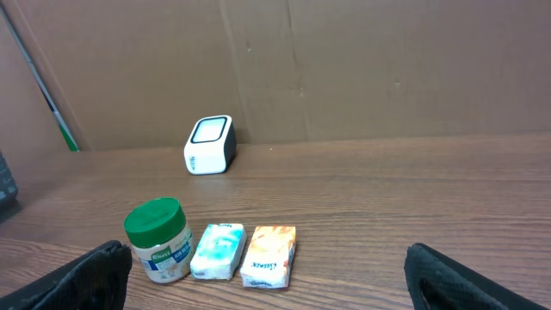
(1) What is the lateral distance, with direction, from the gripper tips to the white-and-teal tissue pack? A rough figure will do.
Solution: 7 centimetres left
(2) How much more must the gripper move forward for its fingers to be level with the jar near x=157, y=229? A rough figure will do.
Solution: 17 centimetres
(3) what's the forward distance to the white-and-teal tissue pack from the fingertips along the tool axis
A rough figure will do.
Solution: 17 centimetres
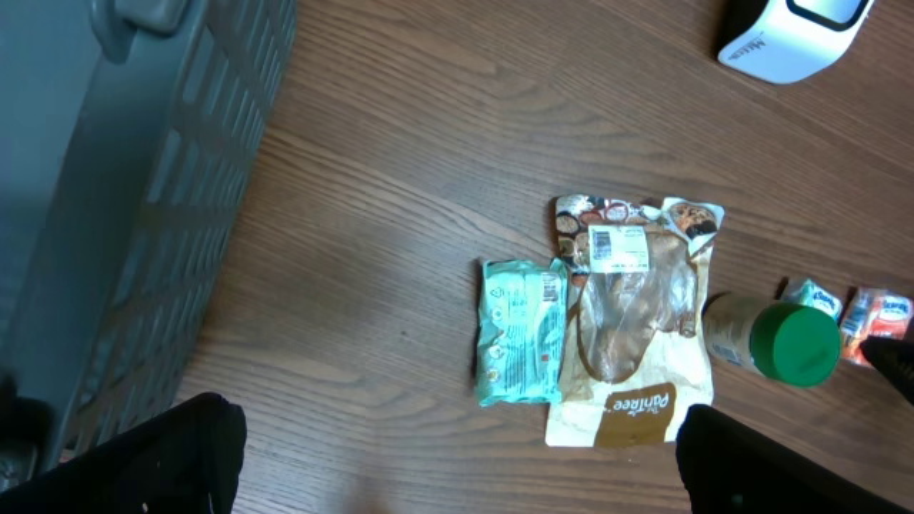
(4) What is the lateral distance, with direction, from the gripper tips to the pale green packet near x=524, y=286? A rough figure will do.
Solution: 5 centimetres right
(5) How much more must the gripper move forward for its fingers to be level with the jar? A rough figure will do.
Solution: 23 centimetres
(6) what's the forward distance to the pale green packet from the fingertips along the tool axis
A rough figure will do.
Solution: 26 centimetres
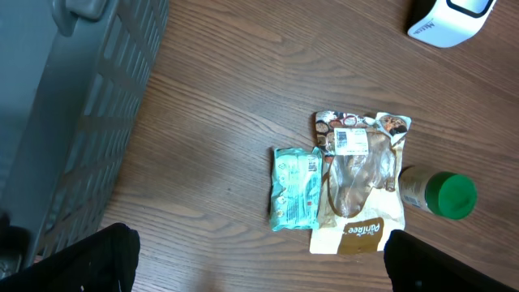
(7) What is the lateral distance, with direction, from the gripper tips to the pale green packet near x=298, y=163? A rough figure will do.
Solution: 5 centimetres right
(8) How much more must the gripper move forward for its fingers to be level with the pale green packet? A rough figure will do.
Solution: 26 centimetres
